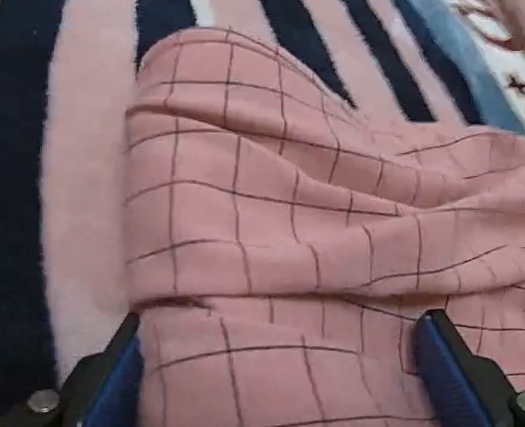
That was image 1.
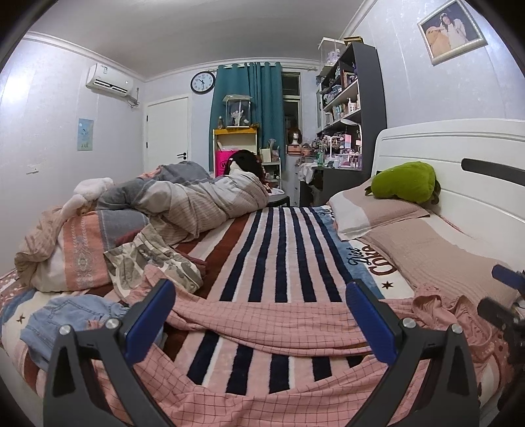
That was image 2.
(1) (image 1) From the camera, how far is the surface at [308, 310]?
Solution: 10.5 centimetres
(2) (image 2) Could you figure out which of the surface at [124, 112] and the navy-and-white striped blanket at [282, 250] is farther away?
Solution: The surface at [124, 112]
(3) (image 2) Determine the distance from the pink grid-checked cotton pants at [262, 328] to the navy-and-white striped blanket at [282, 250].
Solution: 42.8 centimetres
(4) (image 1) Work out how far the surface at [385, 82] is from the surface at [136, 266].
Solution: 18.6 centimetres
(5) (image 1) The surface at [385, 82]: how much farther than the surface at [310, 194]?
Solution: 11.5 centimetres
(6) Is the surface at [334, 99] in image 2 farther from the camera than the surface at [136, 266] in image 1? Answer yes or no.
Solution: Yes
